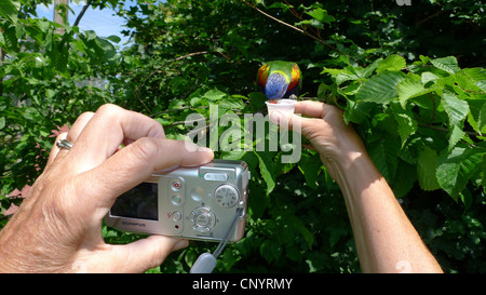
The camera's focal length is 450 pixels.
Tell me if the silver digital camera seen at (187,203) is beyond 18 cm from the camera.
Yes
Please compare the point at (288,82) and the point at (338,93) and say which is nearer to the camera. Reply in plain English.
Depth-wise, of the point at (288,82) and the point at (338,93), the nearer is the point at (338,93).
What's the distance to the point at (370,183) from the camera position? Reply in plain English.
In this image, the depth of the point at (370,183) is roughly 27.4 cm.
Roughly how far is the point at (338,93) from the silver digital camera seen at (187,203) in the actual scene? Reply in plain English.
The silver digital camera seen at (187,203) lies at a distance from the point at (338,93) of about 12.2 cm.
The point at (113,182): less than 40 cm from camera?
Yes
